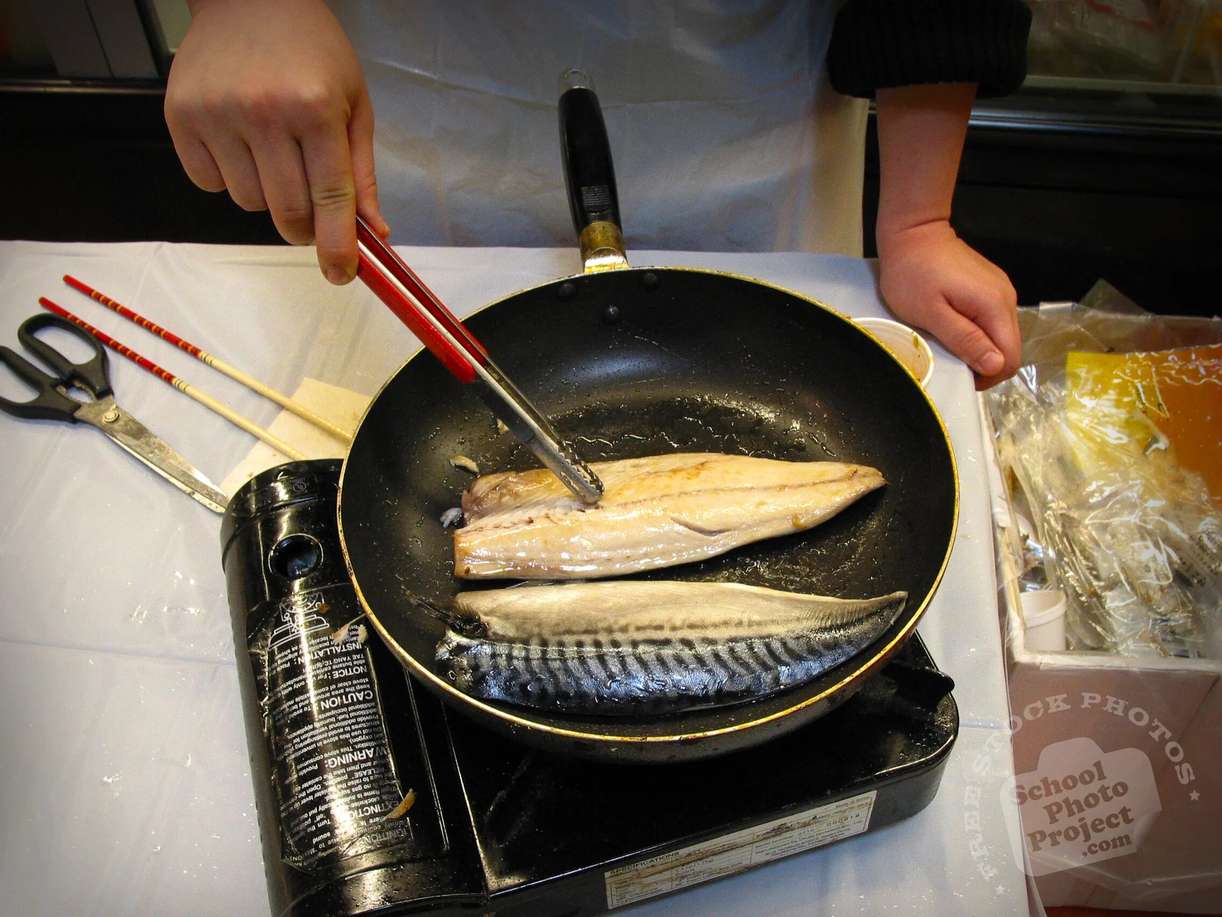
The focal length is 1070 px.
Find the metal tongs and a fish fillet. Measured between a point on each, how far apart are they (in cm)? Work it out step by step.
Metal tongs: at (467, 358), depth ≈ 46.7 cm
Fish fillet: at (649, 643), depth ≈ 43.7 cm
Gap in the image plane ≈ 14.3 cm
Depth gap = 46.7 - 43.7 = 3.0 cm
Total distance = sqrt(gap in the image plane^2 + depth gap^2) = sqrt(14.3^2 + 3.0^2) = 14.6 cm
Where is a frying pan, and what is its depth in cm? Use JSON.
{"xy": [656, 403], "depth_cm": 57.1}
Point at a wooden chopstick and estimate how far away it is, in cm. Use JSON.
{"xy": [213, 360], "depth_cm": 64.8}
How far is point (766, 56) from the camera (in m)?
0.716
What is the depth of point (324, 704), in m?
0.444
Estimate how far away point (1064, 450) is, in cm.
66.6
